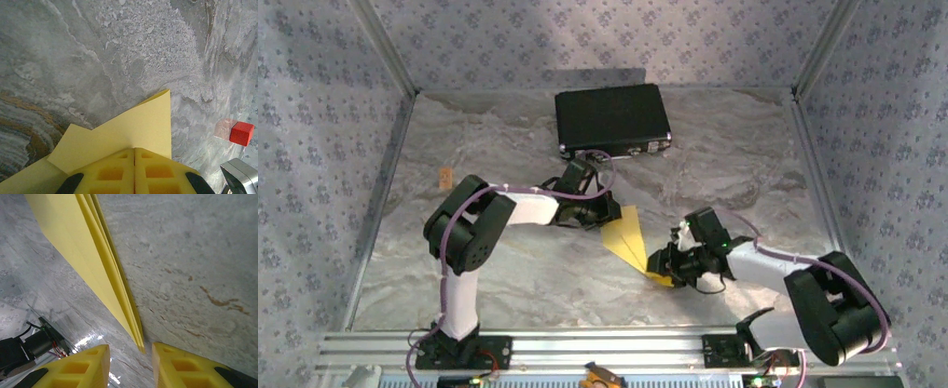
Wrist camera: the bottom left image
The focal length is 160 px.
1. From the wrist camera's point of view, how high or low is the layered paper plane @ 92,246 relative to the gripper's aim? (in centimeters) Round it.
up 6 cm
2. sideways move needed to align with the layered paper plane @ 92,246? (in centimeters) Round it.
left 2 cm
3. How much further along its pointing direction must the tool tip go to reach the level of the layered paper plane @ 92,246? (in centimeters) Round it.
2 cm
